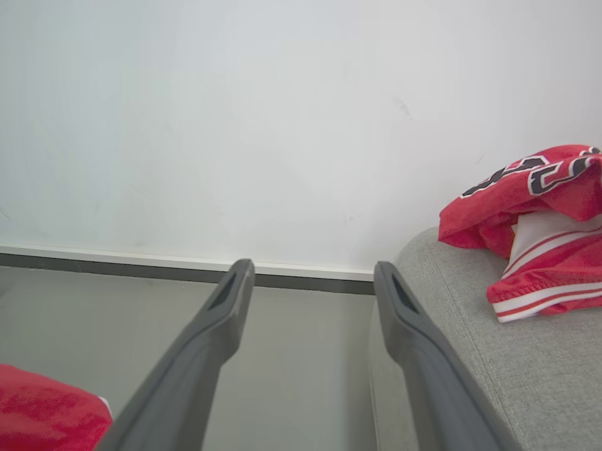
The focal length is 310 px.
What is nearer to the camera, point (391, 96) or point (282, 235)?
point (391, 96)

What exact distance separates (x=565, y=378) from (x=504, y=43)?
0.50 meters

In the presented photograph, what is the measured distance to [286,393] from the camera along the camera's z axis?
519 millimetres

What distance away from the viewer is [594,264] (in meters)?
0.19

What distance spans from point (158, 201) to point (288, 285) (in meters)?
0.34

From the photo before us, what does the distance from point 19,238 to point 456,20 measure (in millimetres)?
1046

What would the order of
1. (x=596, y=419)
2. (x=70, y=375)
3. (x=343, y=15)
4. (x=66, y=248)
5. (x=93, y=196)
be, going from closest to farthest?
(x=596, y=419) < (x=343, y=15) < (x=70, y=375) < (x=93, y=196) < (x=66, y=248)

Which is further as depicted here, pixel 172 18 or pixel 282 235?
pixel 282 235

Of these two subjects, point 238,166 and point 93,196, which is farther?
point 93,196

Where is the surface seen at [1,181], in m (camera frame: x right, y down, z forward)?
(-0.671, -0.099, 0.706)

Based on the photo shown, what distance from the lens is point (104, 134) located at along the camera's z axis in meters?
0.63

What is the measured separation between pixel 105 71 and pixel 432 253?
0.62 m

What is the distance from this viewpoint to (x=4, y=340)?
0.61m

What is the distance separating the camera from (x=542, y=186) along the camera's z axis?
208 mm

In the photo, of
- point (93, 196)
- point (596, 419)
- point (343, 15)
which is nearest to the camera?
point (596, 419)

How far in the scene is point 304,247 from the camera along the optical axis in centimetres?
69.9

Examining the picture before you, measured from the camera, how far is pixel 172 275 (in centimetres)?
77.5

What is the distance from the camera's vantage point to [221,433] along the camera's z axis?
459 mm

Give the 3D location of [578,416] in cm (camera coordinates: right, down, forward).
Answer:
(16.2, 11.2, 15.6)

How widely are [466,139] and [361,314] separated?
0.41 meters

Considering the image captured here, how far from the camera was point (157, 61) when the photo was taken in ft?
1.81

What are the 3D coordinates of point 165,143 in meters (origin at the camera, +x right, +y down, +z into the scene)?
(-0.262, -0.158, 0.620)

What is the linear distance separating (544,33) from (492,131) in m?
0.15
